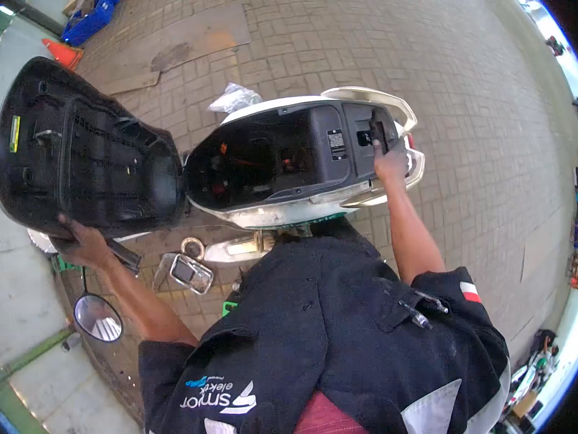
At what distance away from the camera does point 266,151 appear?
0.76m

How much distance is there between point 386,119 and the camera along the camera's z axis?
523 millimetres

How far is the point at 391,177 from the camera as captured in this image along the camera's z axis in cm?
47.7

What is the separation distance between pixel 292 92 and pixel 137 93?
4.300 feet

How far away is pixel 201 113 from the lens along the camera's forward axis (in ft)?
4.43

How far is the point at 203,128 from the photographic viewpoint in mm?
1368

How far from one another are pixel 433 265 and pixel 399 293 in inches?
6.29

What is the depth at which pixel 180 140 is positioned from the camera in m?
1.35

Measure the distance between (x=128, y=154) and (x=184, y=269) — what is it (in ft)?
3.79

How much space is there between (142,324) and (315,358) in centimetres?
34.0

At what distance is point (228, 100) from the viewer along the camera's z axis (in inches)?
49.52

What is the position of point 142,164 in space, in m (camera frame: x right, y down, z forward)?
(-0.405, -0.147, 0.506)

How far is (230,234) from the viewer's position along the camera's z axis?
1.35m

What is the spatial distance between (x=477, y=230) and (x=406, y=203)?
5.745 ft

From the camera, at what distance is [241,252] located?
1325mm

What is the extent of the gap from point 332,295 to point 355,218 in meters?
1.20

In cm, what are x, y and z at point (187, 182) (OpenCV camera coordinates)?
(-39.8, -13.5, 80.2)

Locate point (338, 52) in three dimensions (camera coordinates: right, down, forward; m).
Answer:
(0.401, -1.227, 1.299)
